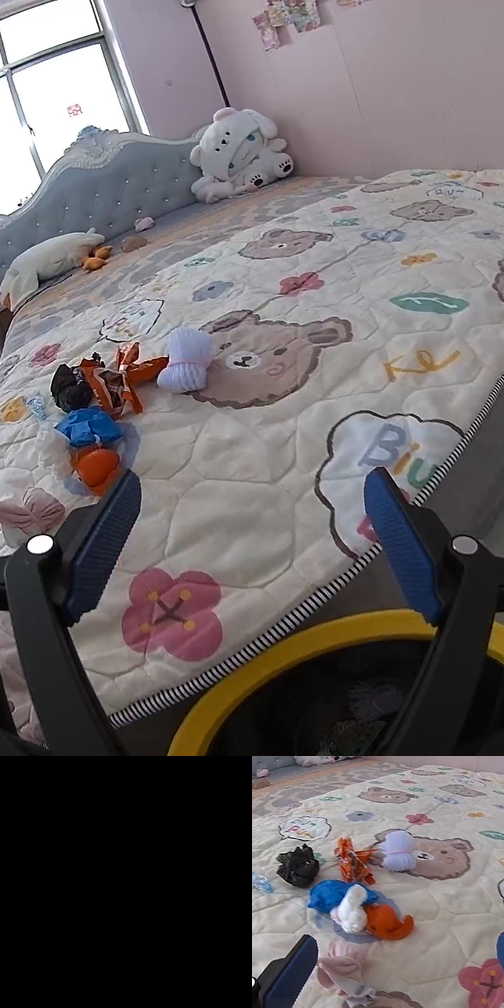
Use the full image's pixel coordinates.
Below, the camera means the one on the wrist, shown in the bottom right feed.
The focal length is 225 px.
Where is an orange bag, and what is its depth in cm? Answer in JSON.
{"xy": [389, 924], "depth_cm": 27.6}
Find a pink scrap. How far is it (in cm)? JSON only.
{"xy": [341, 964], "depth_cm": 19.7}
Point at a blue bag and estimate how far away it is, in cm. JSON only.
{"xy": [330, 897], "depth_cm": 28.7}
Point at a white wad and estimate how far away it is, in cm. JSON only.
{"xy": [352, 909], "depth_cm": 24.3}
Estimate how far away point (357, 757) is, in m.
2.086
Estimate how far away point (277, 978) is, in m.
0.069
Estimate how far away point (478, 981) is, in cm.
23.9
